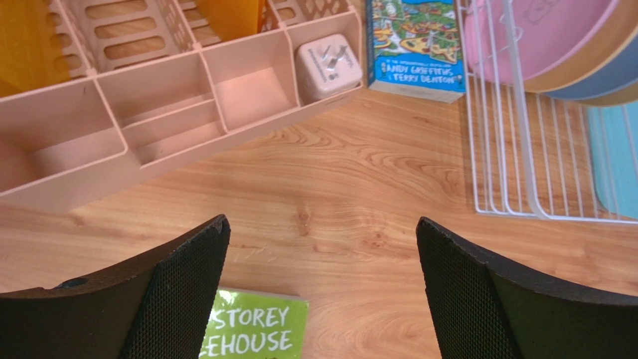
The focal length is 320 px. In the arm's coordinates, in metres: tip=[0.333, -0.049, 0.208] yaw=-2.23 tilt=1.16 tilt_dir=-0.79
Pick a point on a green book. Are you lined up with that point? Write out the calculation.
Green book: pixel (255, 327)
Spot straight below the gripper: (264, 249)
Offset right in the image ≈ -0.006 m
Offset up in the image ≈ -0.071 m
Image right, in the arm's axes = (cos(yaw), sin(yaw)) = (cos(-2.23), sin(-2.23)) = (-0.612, -0.790)
Image up, in the arm's axes = (-sin(yaw), cos(yaw)) = (0.790, -0.612)
Move = offset right × image right + offset up × image up = -0.006 × (-0.612, -0.790) + (-0.071) × (0.790, -0.612) = (-0.052, 0.048) m
New position = tip + move = (0.333, -0.049) + (-0.052, 0.048) = (0.281, -0.001) m
Length of the move = √((-0.052)² + 0.048²) = 0.071 m
Lined up (within 0.02 m)? 0.071 ≥ 0.02, so no
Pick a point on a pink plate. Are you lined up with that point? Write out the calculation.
Pink plate: pixel (559, 24)
Spot straight below the gripper: (264, 249)
Offset right in the image ≈ 0.308 m
Offset up in the image ≈ 0.257 m
Image right, in the arm's axes = (cos(yaw), sin(yaw)) = (cos(-2.23), sin(-2.23)) = (-0.612, -0.790)
Image up, in the arm's axes = (-sin(yaw), cos(yaw)) = (0.790, -0.612)
Move = offset right × image right + offset up × image up = 0.308 × (-0.612, -0.790) + 0.257 × (0.790, -0.612) = (0.015, -0.401) m
New position = tip + move = (0.333, -0.049) + (0.015, -0.401) = (0.348, -0.450) m
Length of the move = √(0.015² + (-0.401)²) = 0.401 m
Lined up (within 0.02 m)? 0.401 ≥ 0.02, so no
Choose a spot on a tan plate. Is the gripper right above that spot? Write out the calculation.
Tan plate: pixel (610, 40)
Spot straight below the gripper: (264, 249)
Offset right in the image ≈ 0.337 m
Offset up in the image ≈ 0.221 m
Image right, in the arm's axes = (cos(yaw), sin(yaw)) = (cos(-2.23), sin(-2.23)) = (-0.612, -0.790)
Image up, in the arm's axes = (-sin(yaw), cos(yaw)) = (0.790, -0.612)
Move = offset right × image right + offset up × image up = 0.337 × (-0.612, -0.790) + 0.221 × (0.790, -0.612) = (-0.032, -0.401) m
New position = tip + move = (0.333, -0.049) + (-0.032, -0.401) = (0.301, -0.450) m
Length of the move = √((-0.032)² + (-0.401)²) = 0.402 m
Lined up (within 0.02 m)? 0.402 ≥ 0.02, so no
